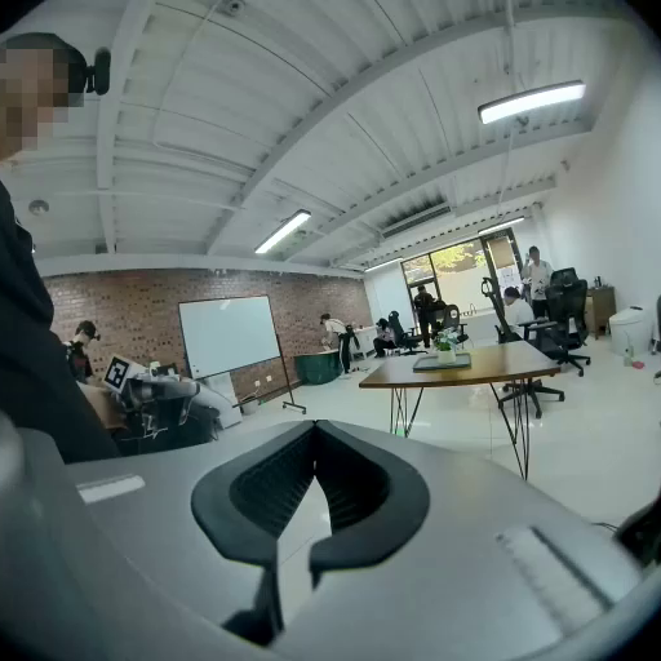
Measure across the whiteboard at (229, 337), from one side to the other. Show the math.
Actual span: about 86.2 cm
Edge pixels: (222, 300), (236, 367)
Span in the image = sqrt((236 - 222)^2 + (367 - 300)^2) = 68 px
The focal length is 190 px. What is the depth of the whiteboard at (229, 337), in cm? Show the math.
Distance = focal length * actual span / span in the image = 190 * 86.2 / 68 = 240.9 cm
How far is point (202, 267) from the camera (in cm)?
293.7
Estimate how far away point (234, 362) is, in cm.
231.1
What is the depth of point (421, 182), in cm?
216.3
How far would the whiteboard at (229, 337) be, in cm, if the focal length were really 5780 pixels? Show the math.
Distance = focal length * actual span / span in the image = 5780 * 86.2 / 68 = 7327.0 cm
